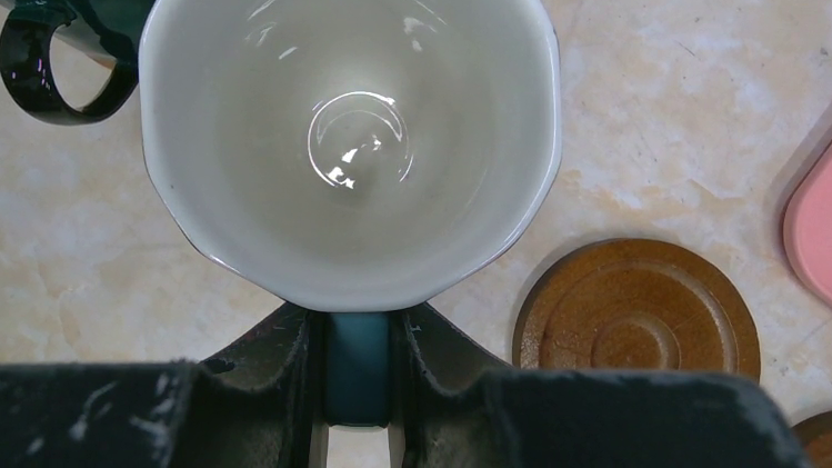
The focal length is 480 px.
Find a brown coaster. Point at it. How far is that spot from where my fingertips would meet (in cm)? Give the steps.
Where the fingertips would meet: at (360, 271), depth ≈ 14.9 cm
Brown coaster: at (633, 306), depth ≈ 21.7 cm
Ahead = object depth - fingertip depth = 21.7 - 14.9 = 6.8 cm
Right of the fingertips ≈ 12.2 cm
Down from the fingertips ≈ 2.6 cm
Straight-line distance = √(ahead² + right² + down²) = √(6.8² + 12.2² + 2.6²) = 14.2 cm
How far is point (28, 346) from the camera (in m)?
0.22
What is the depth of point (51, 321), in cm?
22.1
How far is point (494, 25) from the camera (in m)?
0.10
